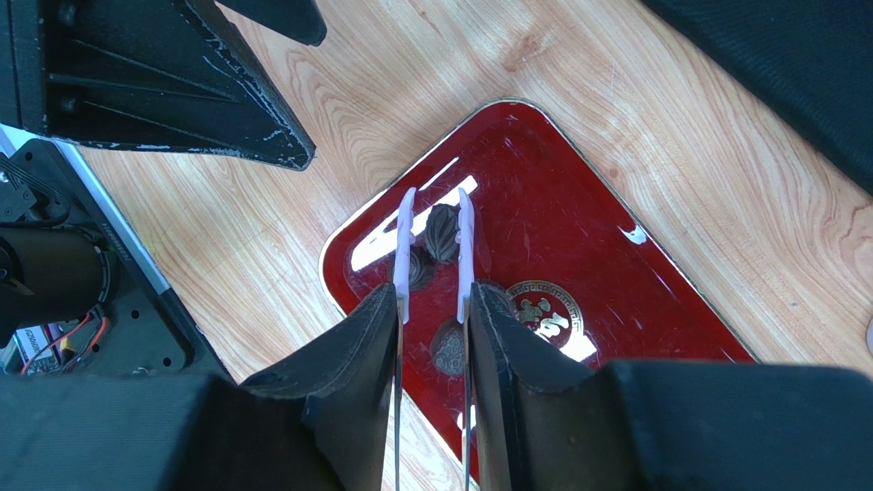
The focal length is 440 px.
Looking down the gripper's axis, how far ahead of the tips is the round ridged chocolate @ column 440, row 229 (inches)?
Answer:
~3.5 inches
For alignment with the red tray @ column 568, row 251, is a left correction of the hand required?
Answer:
no
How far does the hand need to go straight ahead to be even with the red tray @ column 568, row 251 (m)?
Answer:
~0.082 metres
